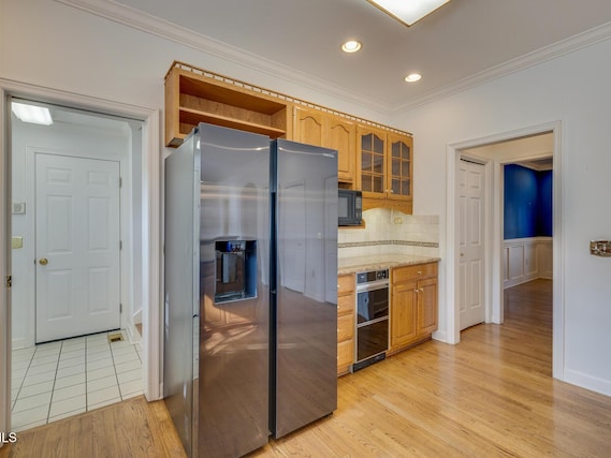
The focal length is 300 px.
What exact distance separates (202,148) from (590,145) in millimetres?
3018

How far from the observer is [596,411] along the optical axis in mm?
2167

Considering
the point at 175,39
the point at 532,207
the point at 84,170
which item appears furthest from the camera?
the point at 532,207

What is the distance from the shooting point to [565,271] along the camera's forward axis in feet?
8.42

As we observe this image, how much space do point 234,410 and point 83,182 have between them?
3358 millimetres

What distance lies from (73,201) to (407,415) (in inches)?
162

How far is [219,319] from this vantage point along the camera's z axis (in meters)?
1.64

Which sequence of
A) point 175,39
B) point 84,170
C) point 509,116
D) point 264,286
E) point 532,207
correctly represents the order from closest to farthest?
point 264,286, point 175,39, point 509,116, point 84,170, point 532,207

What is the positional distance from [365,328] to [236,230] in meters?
1.70

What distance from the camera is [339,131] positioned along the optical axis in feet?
9.64

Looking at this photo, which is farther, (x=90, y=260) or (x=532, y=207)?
(x=532, y=207)

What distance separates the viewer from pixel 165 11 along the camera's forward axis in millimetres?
2101

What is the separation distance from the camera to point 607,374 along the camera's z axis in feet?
7.76

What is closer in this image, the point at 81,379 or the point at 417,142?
the point at 81,379

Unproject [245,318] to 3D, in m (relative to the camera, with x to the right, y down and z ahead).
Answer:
(-0.35, 0.52, 1.74)

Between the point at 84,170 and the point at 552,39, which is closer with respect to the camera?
the point at 552,39

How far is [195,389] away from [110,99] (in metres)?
2.00

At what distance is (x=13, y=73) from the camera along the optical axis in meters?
1.79

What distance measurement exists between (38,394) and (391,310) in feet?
10.2

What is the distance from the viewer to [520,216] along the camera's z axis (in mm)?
6479

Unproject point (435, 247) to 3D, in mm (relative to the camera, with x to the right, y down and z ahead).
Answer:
(1542, 215, 3526)

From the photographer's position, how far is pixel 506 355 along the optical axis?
3075mm

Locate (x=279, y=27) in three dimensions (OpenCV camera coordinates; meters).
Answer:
(-0.20, -1.56, 2.28)
